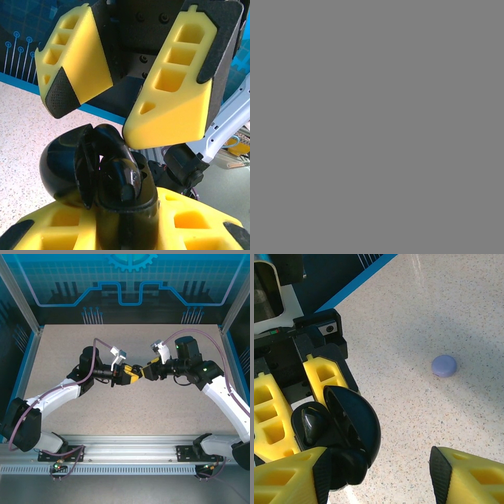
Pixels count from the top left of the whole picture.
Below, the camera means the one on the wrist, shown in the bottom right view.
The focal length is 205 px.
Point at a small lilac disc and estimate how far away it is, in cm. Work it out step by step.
Location: (444, 365)
Edge pixels: (431, 366), (456, 366)
Apparent size = 456 − 431 = 25 px
Physical size ≈ 4.9 cm
Depth = focal length × physical size / apparent size = 205 × 4.9 / 25 = 40.2 cm
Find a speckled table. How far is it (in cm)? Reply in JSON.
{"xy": [481, 316], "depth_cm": 45.3}
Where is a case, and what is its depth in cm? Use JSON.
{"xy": [359, 420], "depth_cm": 9.8}
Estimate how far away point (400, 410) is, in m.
0.42
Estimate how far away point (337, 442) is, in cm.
10.3
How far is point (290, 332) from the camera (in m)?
0.14
